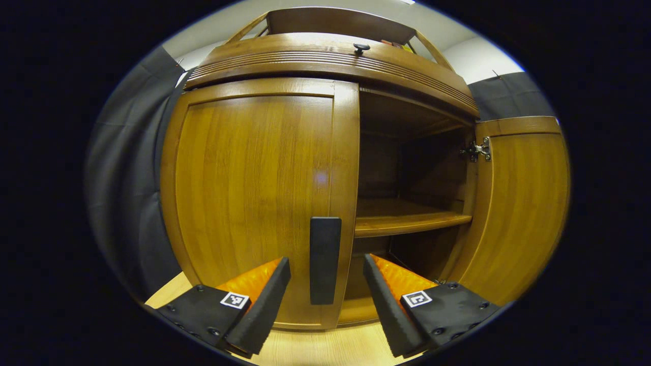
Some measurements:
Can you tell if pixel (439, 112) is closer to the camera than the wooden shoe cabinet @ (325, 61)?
No.
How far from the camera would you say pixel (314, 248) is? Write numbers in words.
Seventeen centimetres.
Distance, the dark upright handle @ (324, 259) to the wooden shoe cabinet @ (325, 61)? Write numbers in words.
Thirty centimetres.
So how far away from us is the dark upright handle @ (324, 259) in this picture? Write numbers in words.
Eighteen centimetres.
